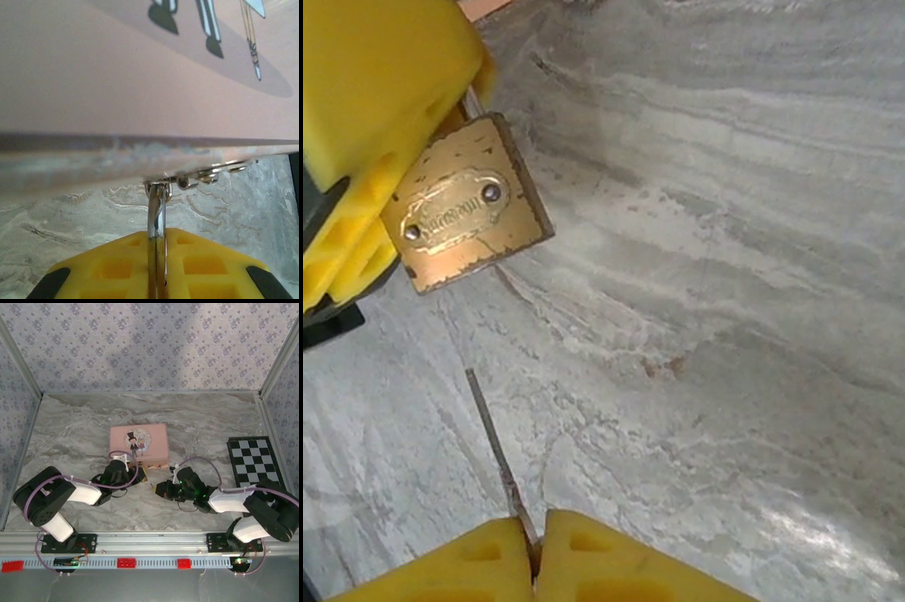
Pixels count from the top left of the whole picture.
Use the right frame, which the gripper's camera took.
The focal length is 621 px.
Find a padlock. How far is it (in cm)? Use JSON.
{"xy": [468, 220], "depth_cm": 9.1}
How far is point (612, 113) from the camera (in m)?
0.138
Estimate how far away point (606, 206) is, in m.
0.141
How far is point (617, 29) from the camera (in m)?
0.136
